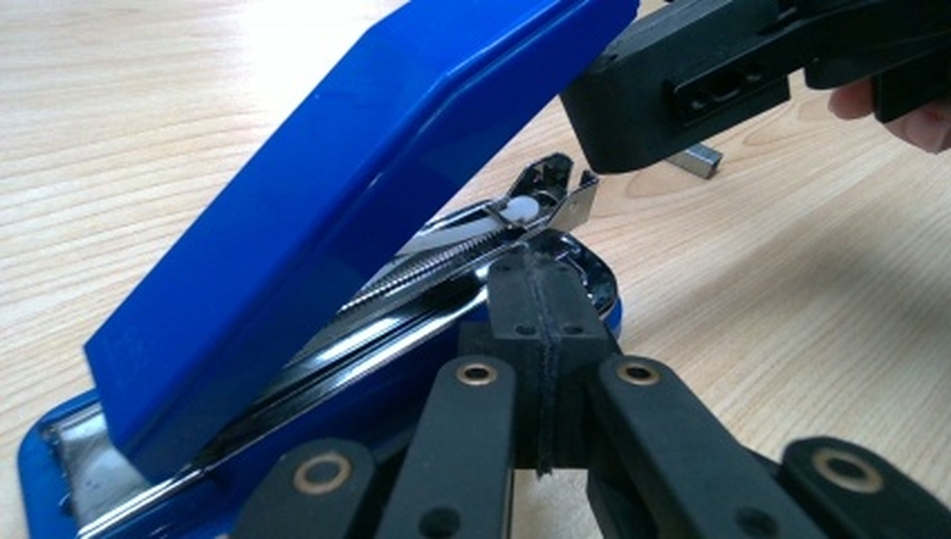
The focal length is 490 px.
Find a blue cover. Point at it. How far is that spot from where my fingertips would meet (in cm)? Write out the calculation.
Where the fingertips would meet: pixel (517, 302), depth ≈ 11.4 cm
Blue cover: pixel (449, 72), depth ≈ 7.0 cm
Forward = object depth - fingertip depth = 7.0 - 11.4 = -4.4 cm
Right of the fingertips ≈ -1.3 cm
Down from the fingertips ≈ -3.6 cm
Straight-line distance = sqrt(forward^2 + right^2 + down^2) = sqrt((-4.4)^2 + (-1.3)^2 + (-3.6)^2) = 5.8 cm
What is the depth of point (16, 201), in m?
0.154
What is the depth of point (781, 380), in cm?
13.2
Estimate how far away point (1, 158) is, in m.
0.170
